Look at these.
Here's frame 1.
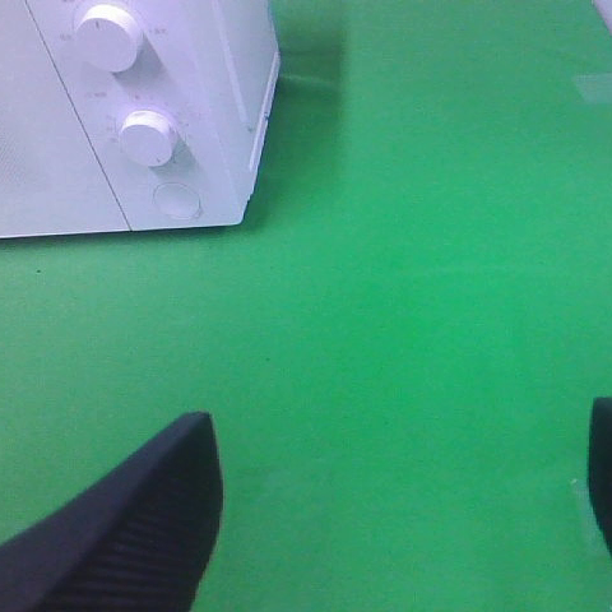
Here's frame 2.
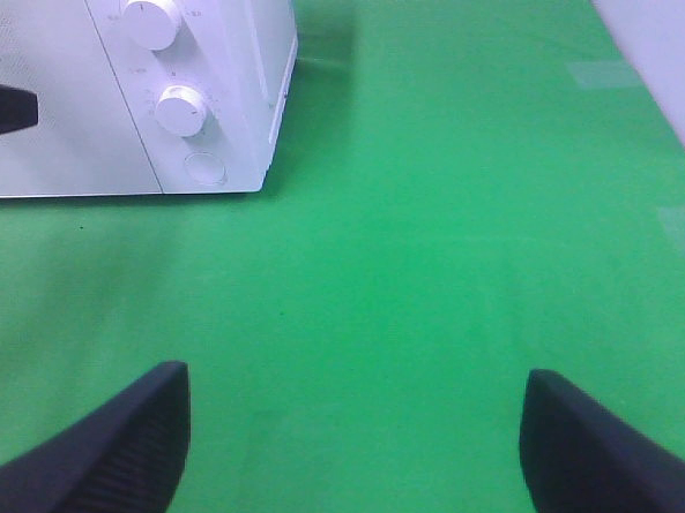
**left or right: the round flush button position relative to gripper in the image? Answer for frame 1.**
Left

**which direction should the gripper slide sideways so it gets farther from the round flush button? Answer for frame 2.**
Right

